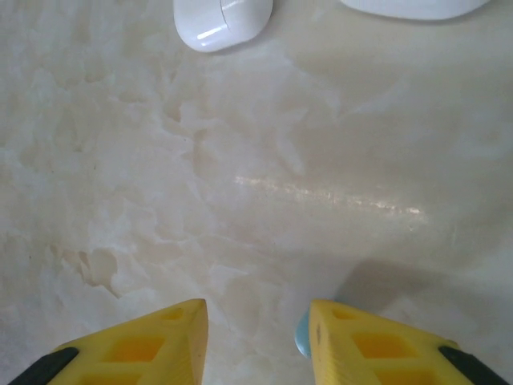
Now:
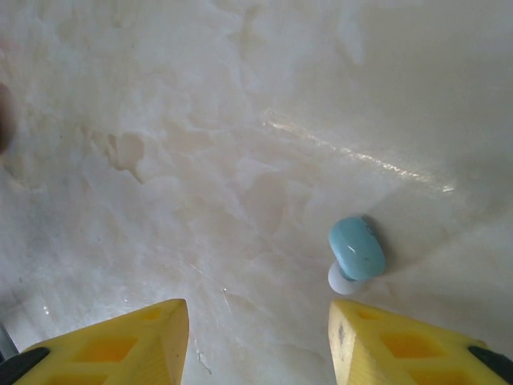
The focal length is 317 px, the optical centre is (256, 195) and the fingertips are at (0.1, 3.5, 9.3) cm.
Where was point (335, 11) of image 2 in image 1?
[271, 132]
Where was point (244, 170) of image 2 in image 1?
[215, 276]
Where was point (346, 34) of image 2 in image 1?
[284, 150]
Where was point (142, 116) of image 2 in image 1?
[111, 232]
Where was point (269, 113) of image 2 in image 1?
[230, 221]
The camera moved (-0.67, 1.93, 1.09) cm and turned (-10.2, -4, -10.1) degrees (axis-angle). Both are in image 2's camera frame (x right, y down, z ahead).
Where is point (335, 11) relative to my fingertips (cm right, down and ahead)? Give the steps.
Same point in image 1: (271, 132)
Lens distortion: small
Corrected for the turn = (271, 132) rotated by (10.2, 4, 10.1) degrees = (311, 76)
Disparity in y = 76 - 11 = 65 px
Pixels from centre = 76 - 195 = -119 px
Depth = (focal length * move down - pixels from centre * move ahead) / disparity = (317 * 1.93 - (-119) * 1.09) / 65 = (611.81 - (-129.71)) / 65 = 741.52 / 65 = 11.4 cm
Right of the camera = (x - centre x) * depth / focal length = (335 - 256) * 11.4 / 317 = 2.8 cm
Down from the camera = (y - centre y) * depth / focal length = (11 - 195) * 11.4 / 317 = -6.6 cm
From the fingertips = (right, down, depth) - fingertips = (2.8, -6.6, 11.4) - (0.1, 3.5, 9.3) = (2.7, -10.1, 2.1) cm
Between the fingers? no
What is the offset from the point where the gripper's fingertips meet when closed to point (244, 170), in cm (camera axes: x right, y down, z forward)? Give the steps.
Same point in image 1: (215, 276)
Lens distortion: small
Corrected for the turn = (215, 276) rotated by (10.2, 4, 10.1) degrees = (230, 212)
Disparity in y = 212 - 170 = 42 px
Pixels from centre = 212 - 195 = 17 px
Depth = (focal length * move down - pixels from centre * move ahead) / disparity = (317 * 1.93 - 17 * 1.09) / 42 = (611.81 - 18.53) / 42 = 593.28 / 42 = 14.1 cm
Right of the camera = (x - centre x) * depth / focal length = (244 - 256) * 14.1 / 317 = -0.5 cm
Down from the camera = (y - centre y) * depth / focal length = (170 - 195) * 14.1 / 317 = -1.1 cm
From the fingertips = (right, down, depth) - fingertips = (-0.5, -1.1, 14.1) - (0.1, 3.5, 9.3) = (-0.6, -4.6, 4.8) cm
Between the fingers? no
